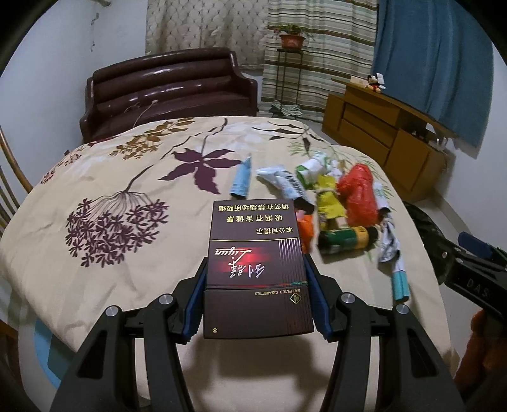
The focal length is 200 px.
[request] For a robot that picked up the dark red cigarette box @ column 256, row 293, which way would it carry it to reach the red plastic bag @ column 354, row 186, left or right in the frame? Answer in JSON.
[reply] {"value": "right"}
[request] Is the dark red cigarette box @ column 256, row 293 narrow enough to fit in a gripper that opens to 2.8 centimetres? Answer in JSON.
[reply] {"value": false}
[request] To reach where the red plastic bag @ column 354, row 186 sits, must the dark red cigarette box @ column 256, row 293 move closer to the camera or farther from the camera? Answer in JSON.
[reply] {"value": "farther"}
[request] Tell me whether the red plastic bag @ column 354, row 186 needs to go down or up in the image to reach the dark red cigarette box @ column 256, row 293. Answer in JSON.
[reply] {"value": "down"}
